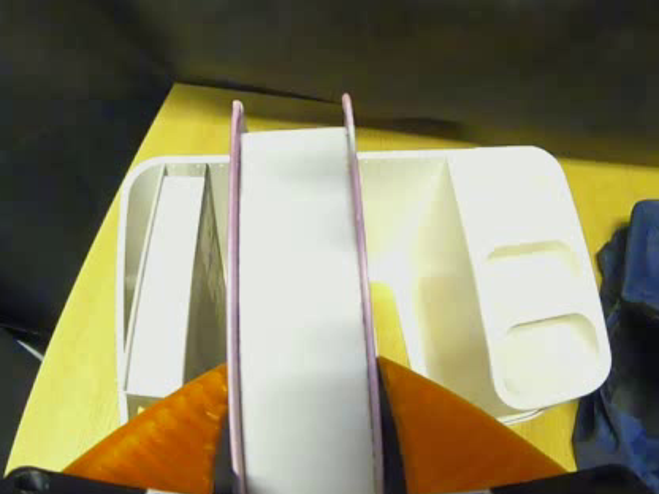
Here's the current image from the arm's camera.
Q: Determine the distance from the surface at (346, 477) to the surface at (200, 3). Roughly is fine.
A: About 46 centimetres
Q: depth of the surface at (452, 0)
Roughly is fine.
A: About 38 centimetres
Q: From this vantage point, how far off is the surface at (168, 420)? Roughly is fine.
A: About 11 centimetres
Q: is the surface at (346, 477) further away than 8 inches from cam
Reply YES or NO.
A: NO
